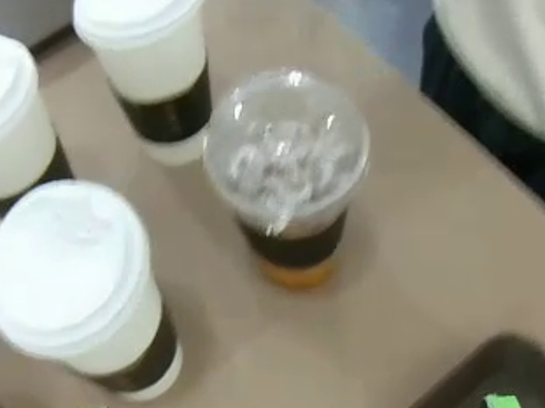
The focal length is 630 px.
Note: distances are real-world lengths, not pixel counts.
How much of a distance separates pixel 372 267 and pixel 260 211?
0.537 ft

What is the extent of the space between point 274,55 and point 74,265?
0.34 metres

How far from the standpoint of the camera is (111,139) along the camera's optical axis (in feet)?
1.79

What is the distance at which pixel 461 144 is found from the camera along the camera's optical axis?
1.688 ft

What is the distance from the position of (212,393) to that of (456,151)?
0.28 m

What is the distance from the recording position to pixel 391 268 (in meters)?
0.46

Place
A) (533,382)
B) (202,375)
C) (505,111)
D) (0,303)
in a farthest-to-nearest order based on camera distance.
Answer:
(505,111) > (202,375) > (533,382) > (0,303)

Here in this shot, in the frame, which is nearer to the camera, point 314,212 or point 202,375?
point 314,212

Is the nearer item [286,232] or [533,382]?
[286,232]

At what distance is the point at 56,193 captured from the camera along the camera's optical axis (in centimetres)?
31.6

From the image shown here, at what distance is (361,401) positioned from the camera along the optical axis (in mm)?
414

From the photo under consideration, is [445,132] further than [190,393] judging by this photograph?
Yes

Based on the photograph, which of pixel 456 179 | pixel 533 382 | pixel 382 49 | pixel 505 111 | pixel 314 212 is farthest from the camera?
pixel 382 49

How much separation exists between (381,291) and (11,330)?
0.869 ft

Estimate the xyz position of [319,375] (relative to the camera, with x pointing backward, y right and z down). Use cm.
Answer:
(-42.6, 3.1, 11.8)

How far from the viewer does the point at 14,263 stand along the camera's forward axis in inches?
11.86

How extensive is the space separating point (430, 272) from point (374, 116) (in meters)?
0.15

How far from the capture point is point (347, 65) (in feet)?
1.86

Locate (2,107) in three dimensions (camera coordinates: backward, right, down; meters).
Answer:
(-0.356, -0.163, -0.057)

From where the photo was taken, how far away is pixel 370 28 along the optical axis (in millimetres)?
1821

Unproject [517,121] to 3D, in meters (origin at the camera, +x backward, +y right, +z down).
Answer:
(-0.570, 0.232, -0.080)

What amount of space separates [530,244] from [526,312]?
0.190 feet

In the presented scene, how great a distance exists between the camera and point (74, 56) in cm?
60.3
